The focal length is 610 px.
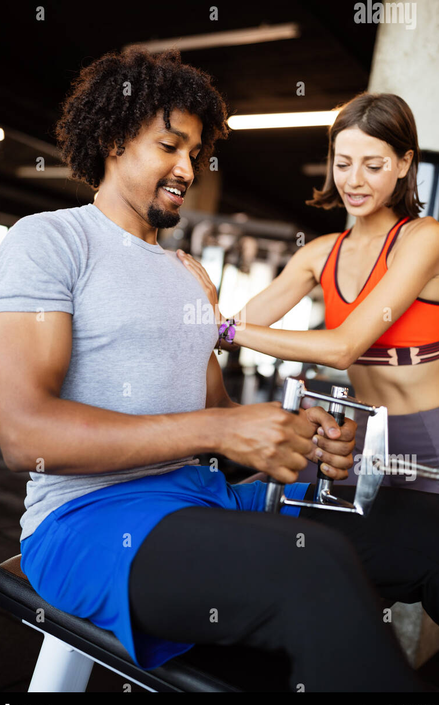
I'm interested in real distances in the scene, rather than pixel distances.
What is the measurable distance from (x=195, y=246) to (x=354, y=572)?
18.3ft

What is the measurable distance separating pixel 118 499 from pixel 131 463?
86 mm

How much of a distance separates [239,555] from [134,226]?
768 mm

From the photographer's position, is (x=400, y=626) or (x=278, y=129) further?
(x=278, y=129)

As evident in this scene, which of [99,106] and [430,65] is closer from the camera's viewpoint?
[99,106]

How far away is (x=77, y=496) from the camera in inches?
39.7

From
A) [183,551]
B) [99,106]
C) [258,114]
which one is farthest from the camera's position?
[258,114]

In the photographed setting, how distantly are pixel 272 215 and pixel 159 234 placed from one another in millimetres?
4259

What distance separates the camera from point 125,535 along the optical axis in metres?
0.88

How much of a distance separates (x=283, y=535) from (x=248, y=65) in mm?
5994

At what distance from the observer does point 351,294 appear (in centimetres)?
166

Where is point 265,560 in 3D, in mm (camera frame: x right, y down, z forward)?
(63, 282, 833)

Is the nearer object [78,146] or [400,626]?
[78,146]

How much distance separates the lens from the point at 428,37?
7.21 feet

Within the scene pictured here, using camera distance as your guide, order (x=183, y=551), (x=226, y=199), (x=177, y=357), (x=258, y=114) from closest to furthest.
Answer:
(x=183, y=551) < (x=177, y=357) < (x=258, y=114) < (x=226, y=199)

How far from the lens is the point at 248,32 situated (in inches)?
208

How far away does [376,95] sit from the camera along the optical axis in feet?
5.12

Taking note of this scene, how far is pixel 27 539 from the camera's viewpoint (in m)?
1.03

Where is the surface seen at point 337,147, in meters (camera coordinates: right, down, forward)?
(0.32, -0.55, 1.62)

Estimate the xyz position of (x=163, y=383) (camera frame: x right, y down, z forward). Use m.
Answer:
(-0.10, 0.06, 1.14)

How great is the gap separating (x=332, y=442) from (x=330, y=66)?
18.4 ft

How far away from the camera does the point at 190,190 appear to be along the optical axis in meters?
9.00

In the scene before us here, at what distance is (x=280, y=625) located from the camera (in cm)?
82
